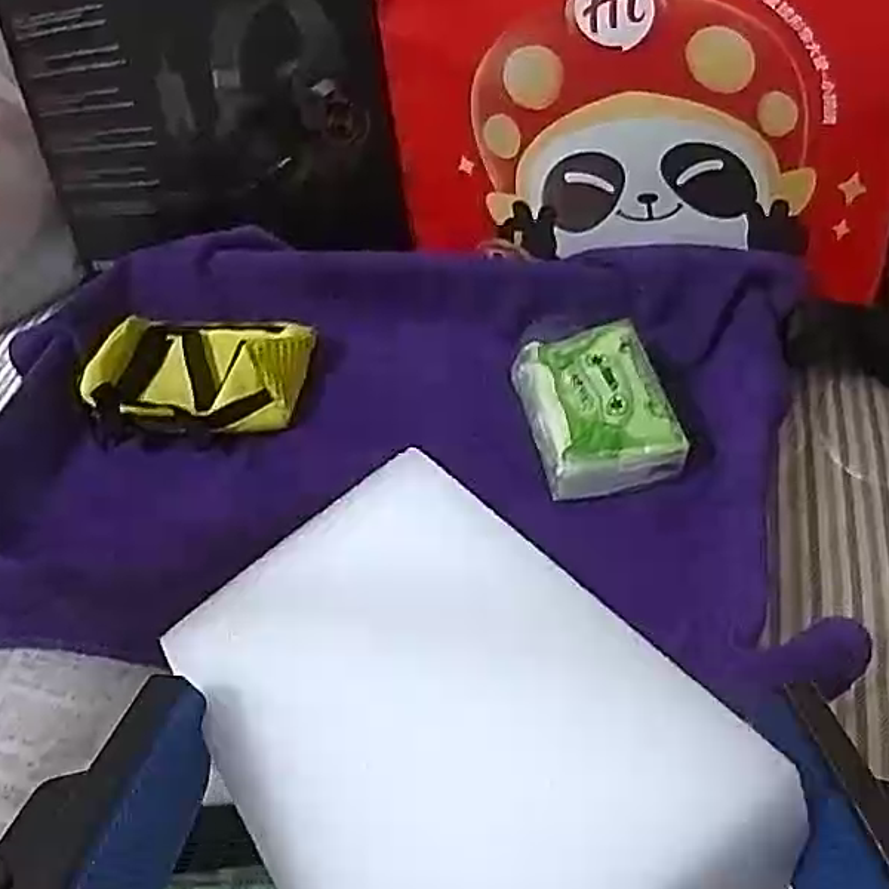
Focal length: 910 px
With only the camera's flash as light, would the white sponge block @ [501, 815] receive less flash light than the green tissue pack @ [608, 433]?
no
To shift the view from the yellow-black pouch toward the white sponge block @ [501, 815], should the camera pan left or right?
right
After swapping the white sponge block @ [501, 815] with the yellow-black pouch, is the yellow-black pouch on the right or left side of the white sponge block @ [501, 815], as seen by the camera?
right
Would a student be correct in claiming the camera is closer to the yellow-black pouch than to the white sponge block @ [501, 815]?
no
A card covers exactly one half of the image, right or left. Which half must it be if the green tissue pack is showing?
left
